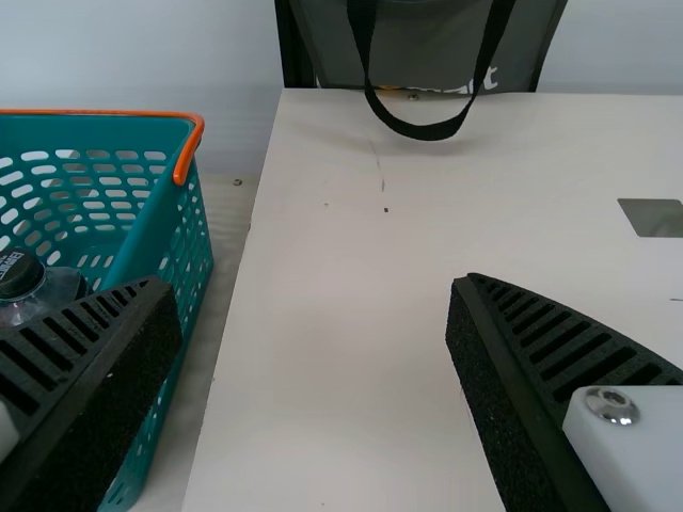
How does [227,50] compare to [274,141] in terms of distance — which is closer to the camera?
[274,141]

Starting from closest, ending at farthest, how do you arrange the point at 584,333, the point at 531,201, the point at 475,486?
the point at 584,333, the point at 475,486, the point at 531,201

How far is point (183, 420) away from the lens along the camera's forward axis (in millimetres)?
414

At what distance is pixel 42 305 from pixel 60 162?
8.31 inches

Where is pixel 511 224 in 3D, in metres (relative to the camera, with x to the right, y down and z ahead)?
(0.160, -0.023, 0.390)

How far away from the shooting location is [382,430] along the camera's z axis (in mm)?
272

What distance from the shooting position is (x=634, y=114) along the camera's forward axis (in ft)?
1.659

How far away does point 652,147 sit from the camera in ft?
1.520

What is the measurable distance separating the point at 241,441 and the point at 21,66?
81.9 centimetres

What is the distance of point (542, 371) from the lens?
0.264 ft

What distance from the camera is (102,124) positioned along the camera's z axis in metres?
0.443

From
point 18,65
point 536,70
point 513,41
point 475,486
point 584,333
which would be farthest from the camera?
point 18,65

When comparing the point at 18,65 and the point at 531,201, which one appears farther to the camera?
the point at 18,65

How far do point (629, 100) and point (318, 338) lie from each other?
0.509m

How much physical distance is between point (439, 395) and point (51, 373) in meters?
0.255

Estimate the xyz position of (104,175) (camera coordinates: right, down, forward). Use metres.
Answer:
(-0.281, -0.088, 0.488)

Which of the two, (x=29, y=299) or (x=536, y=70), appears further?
(x=536, y=70)

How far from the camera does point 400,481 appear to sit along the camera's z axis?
0.253 metres

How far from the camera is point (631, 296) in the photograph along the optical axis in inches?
13.29

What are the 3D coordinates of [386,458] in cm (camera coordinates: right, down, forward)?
(2.9, 13.2, 26.2)

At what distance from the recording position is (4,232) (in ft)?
1.498

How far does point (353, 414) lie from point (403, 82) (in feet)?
1.266

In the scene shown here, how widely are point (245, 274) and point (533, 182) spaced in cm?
30.2
